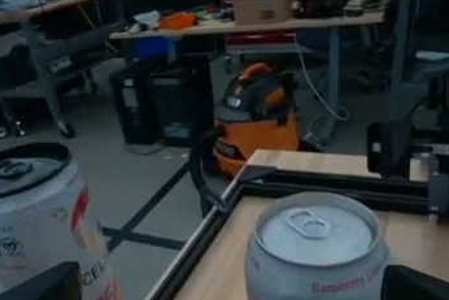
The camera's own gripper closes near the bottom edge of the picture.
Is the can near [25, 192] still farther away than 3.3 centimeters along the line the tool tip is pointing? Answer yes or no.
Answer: yes
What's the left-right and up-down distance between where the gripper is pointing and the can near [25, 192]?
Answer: left 8.8 centimeters, up 0.2 centimeters
